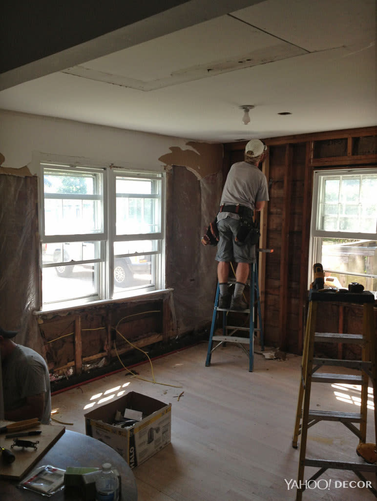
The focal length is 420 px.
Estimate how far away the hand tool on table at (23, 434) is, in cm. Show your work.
Edge pixels: (5, 436), (41, 432)
Real size ≈ 16.2 cm
Size in pixels = sqrt((41 - 5)^2 + (436 - 432)^2) = 36 px
Distance from the camera = focal length * real size / size in pixels = 420 * 16.2 / 36 = 189.0 cm
